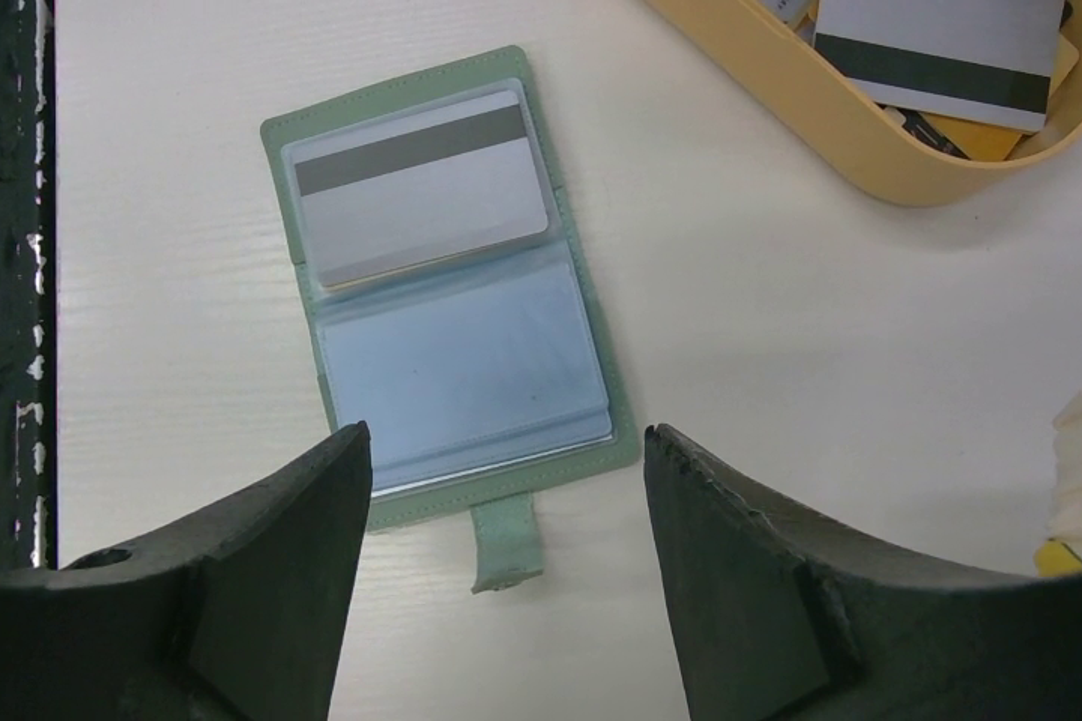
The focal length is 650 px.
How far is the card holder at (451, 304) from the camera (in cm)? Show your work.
Actual size ≈ 10.1 cm
Opposite edges: (313, 347), (585, 268)
Size in the image = sqrt((585 - 313)^2 + (347 - 268)^2) = 283 px
Distance from the camera = focal length * actual size / size in the image = 650 * 10.1 / 283 = 23.2 cm
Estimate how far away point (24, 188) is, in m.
0.252
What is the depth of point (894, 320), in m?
0.229
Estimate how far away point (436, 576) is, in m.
0.228
